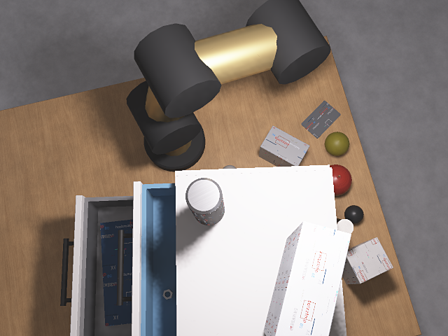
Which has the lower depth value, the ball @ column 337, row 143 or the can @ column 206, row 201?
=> The can.
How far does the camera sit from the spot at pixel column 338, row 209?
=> Approx. 113.1 centimeters.
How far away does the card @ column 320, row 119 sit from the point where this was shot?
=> Approx. 118.4 centimeters.
